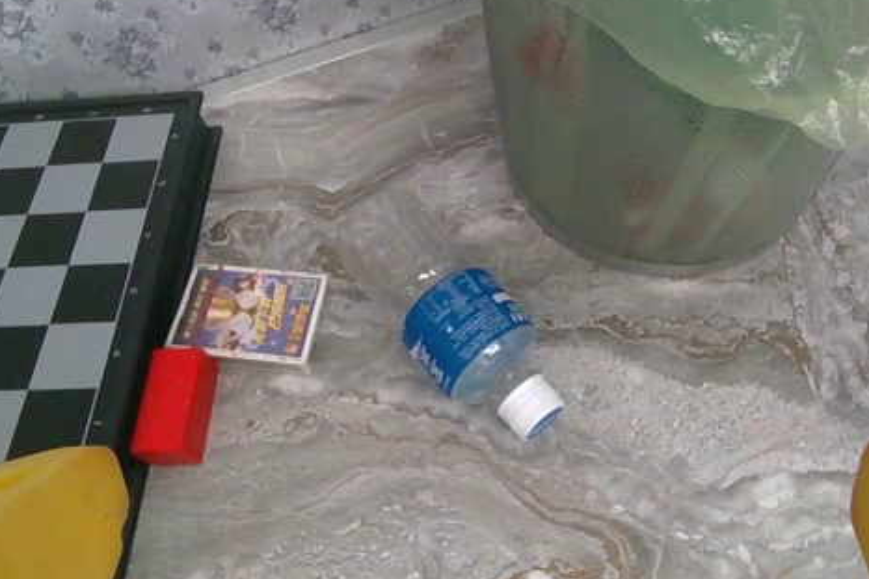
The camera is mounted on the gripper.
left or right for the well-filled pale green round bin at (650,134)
Right.
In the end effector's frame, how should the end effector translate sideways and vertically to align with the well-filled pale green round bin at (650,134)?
Right: 7.8 cm and down: 4.3 cm.
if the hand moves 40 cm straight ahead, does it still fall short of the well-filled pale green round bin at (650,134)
No.
